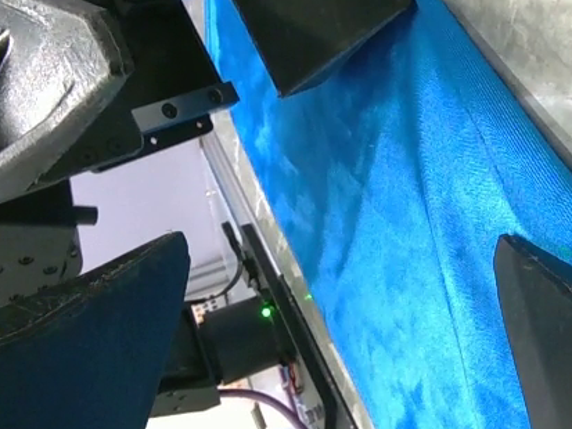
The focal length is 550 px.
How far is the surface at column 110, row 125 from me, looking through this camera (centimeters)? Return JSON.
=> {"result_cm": 18.2}
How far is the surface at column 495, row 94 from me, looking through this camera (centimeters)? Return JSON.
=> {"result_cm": 13.0}
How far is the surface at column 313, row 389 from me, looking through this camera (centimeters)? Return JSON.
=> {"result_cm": 42.1}
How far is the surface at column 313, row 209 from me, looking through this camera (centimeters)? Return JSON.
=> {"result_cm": 31.2}
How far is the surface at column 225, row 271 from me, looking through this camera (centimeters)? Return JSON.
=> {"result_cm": 84.7}
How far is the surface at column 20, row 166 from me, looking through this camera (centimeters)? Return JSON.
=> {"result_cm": 13.6}
